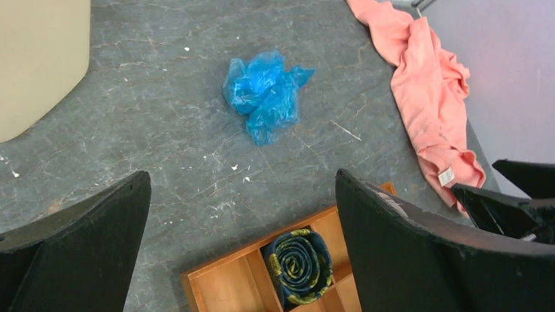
What's the fingertip-to-target distance if the target is the trash bag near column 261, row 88? Reply in plain English. The gap is 318 millimetres.
